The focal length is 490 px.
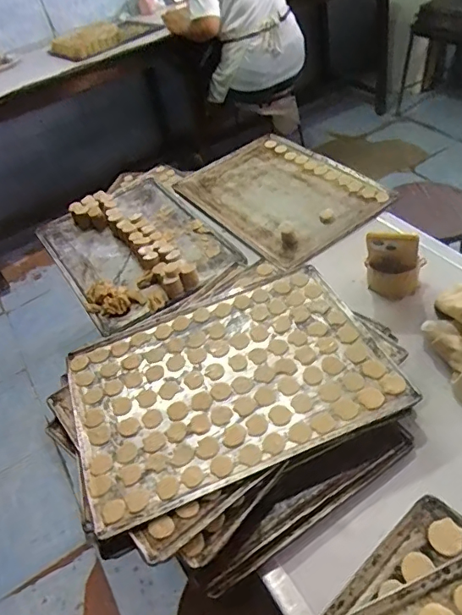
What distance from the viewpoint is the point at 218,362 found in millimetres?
775

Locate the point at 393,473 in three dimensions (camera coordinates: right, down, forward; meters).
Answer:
(0.216, 0.221, 0.663)

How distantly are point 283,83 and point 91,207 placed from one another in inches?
54.45

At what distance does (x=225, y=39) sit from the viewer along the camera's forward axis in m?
2.037

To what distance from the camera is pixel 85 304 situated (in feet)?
3.318

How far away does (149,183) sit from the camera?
126.0 centimetres

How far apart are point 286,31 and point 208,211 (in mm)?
1342

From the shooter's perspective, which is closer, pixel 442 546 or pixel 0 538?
pixel 442 546

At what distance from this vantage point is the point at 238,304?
2.809ft

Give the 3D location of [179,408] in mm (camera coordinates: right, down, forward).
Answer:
(-75, 148, 728)

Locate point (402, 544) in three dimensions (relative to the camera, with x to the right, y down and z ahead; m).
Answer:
(0.169, 0.233, 0.490)

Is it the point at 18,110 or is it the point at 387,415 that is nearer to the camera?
the point at 387,415

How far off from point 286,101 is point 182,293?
1.670 meters

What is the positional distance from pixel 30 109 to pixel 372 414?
1965mm

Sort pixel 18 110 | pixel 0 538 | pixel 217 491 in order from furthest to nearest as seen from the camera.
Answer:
pixel 18 110, pixel 0 538, pixel 217 491

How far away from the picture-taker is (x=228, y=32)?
1.981m

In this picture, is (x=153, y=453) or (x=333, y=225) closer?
(x=153, y=453)

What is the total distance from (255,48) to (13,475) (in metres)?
1.886

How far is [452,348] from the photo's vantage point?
2.380 feet

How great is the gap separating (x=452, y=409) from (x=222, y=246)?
0.564 metres

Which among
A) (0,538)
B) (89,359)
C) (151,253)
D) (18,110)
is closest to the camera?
(89,359)

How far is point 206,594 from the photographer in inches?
22.92

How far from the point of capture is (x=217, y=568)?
23.43 inches
